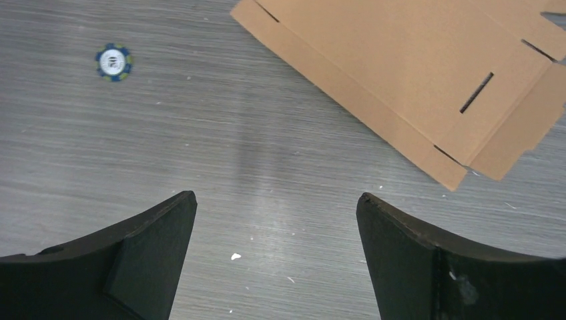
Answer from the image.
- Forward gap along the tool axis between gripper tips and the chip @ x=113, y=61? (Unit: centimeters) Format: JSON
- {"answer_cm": 19.8}
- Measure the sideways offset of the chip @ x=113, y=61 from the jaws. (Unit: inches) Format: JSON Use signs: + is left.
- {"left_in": 6.8}
